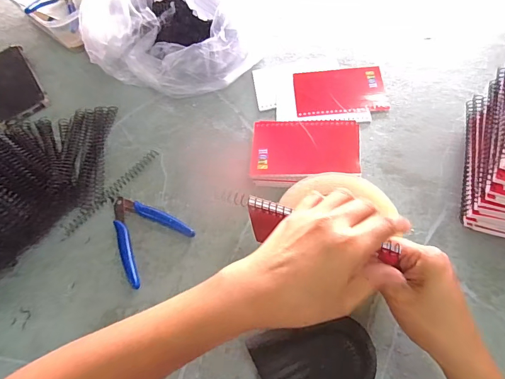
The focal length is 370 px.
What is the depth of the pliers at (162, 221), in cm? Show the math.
Edges: (131, 288), (193, 229)
Real span parallel to the image plane ≈ 10.2 cm
Span in the image = √((193 - 131)² + (288 - 229)²) = 86 px
Distance = focal length × real span / span in the image = 370 × 10.2 / 86 = 43.9 cm
